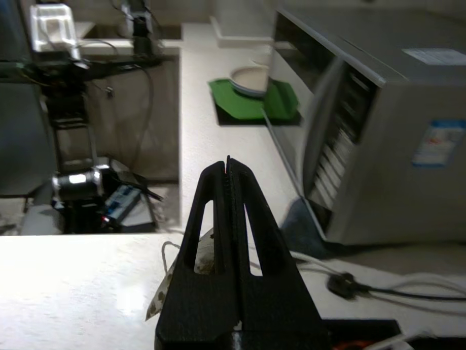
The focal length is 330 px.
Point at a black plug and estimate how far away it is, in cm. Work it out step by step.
Position in the image: (343, 286)
Opposite edges: (329, 277), (360, 292)
Size in pixels = sqrt((360 - 329)^2 + (292 - 277)^2) = 34 px
Real size ≈ 4.9 cm
Depth = focal length * real size / size in pixels = 330 * 4.9 / 34 = 47.6 cm
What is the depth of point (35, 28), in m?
1.149
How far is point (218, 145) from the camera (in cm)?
80.9
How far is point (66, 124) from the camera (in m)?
1.229
